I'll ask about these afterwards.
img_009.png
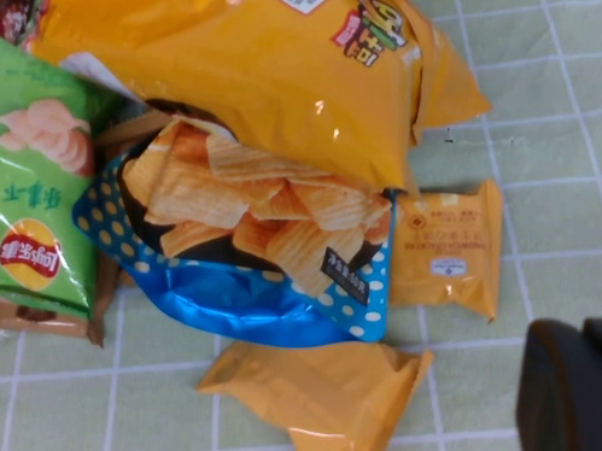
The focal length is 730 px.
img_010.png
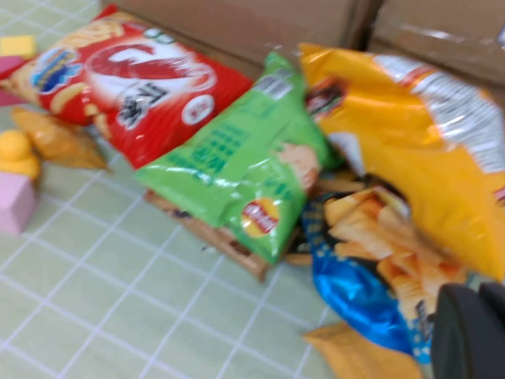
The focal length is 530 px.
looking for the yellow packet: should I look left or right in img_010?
left

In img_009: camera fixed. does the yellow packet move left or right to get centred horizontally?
left

